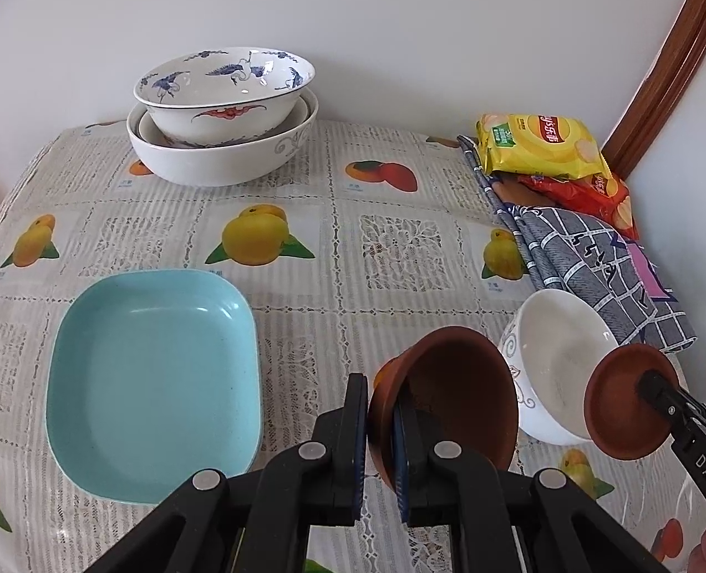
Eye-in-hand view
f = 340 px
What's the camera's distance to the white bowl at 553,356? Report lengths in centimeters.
Roughly 25.8cm.
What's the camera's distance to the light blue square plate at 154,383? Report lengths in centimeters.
Roughly 18.5cm.
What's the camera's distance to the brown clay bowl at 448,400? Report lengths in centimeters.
Roughly 13.1cm.
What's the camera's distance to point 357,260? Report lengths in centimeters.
Roughly 28.9cm.
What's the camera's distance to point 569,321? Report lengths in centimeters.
Roughly 24.3cm.
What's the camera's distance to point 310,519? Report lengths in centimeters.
Roughly 6.3cm.
